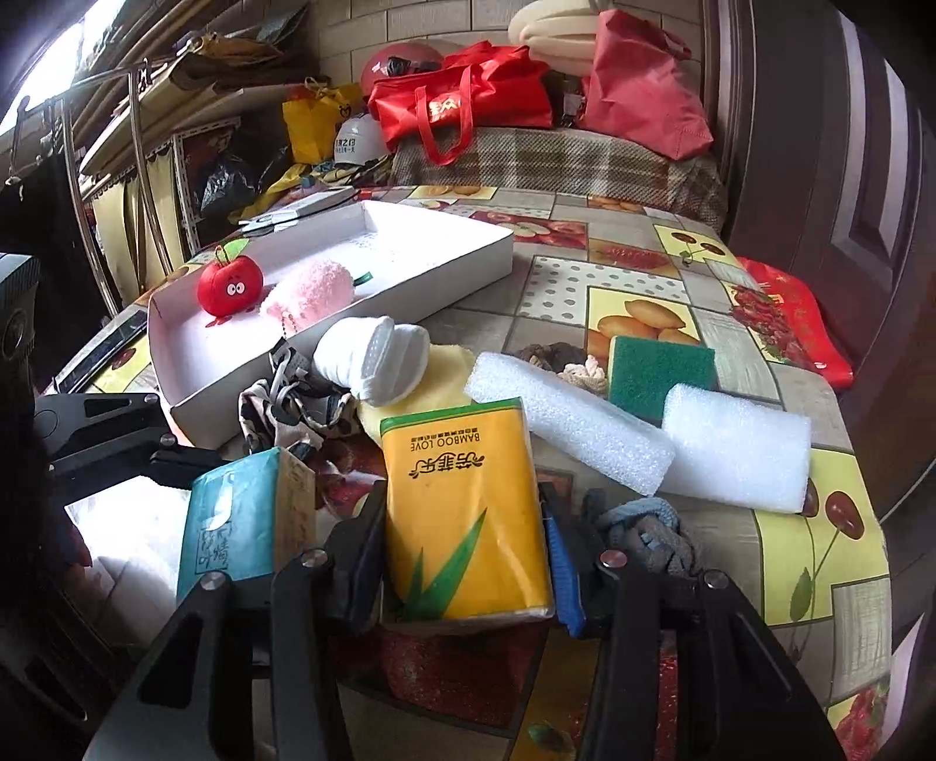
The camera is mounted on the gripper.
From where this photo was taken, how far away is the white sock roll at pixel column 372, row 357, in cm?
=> 15.0
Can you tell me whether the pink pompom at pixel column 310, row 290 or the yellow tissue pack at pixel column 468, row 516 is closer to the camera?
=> yellow tissue pack
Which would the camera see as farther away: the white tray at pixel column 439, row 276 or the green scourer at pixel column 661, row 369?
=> white tray
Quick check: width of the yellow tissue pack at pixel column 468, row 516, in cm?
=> 4.3
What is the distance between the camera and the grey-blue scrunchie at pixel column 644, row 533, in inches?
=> 4.2
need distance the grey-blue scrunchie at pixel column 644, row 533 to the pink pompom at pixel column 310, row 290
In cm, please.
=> 25.3
